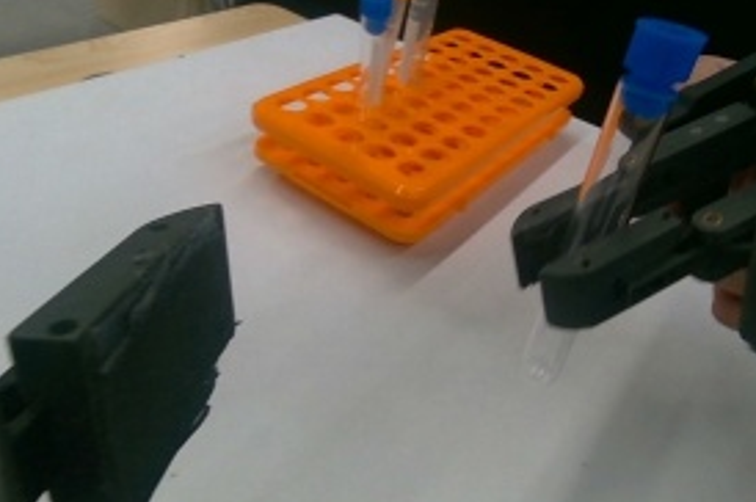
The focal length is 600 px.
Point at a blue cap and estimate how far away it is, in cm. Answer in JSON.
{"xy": [666, 42], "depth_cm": 13.4}
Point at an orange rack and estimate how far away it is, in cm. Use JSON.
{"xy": [398, 161], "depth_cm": 32.5}
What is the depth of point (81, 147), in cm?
36.3
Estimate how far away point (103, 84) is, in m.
0.426
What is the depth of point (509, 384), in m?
0.278
